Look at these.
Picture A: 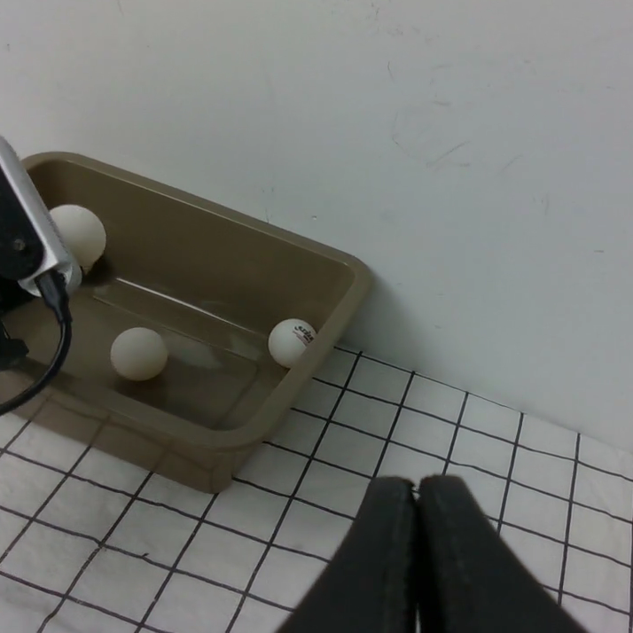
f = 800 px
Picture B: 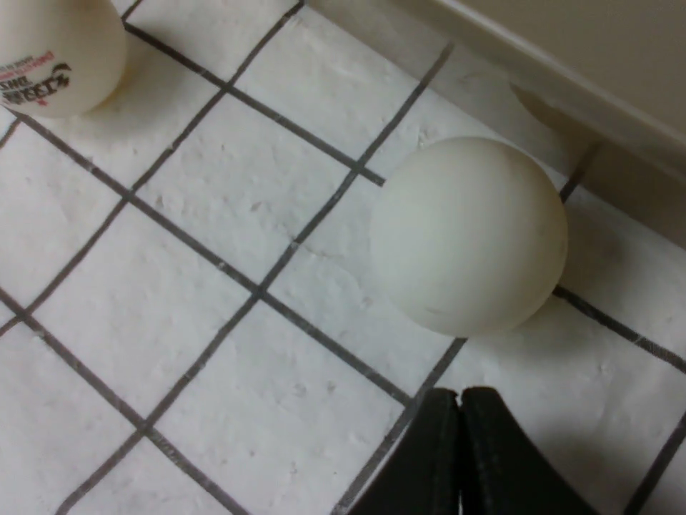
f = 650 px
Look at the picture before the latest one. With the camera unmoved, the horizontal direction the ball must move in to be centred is right.
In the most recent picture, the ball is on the right.
